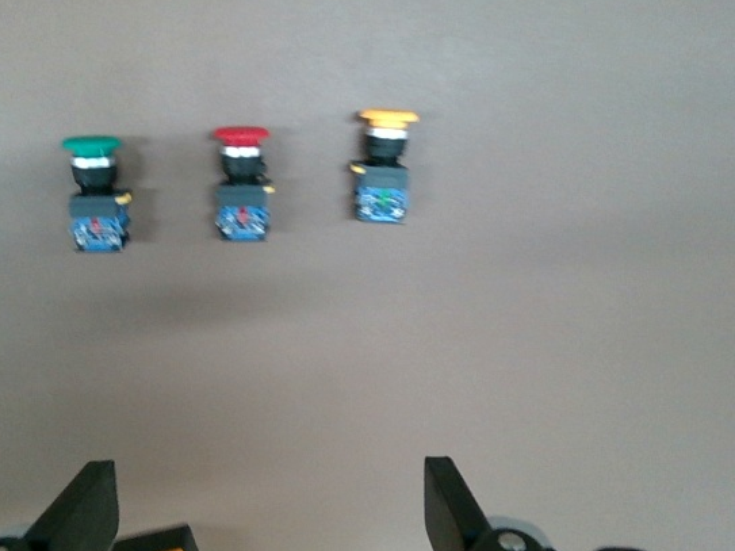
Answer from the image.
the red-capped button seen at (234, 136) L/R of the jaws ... Left
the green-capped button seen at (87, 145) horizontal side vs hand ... Left
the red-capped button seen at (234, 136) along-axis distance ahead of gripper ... 19.7 centimeters
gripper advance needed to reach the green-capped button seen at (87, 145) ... 19.6 centimeters
